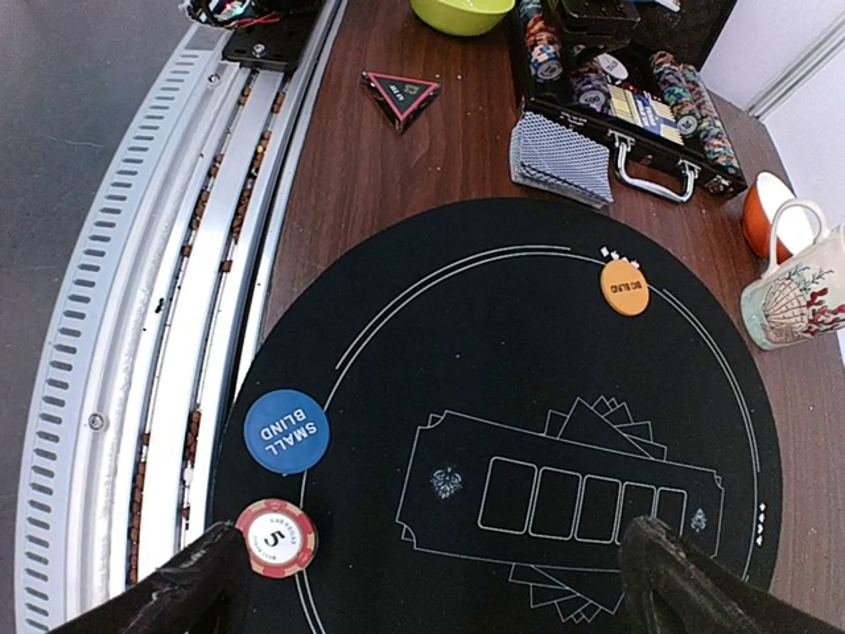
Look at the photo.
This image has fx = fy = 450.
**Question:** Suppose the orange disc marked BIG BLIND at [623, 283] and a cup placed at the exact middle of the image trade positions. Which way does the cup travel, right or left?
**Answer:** right

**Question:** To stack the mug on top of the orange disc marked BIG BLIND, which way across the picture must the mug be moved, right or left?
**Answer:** left

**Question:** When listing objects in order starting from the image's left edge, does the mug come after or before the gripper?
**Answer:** after

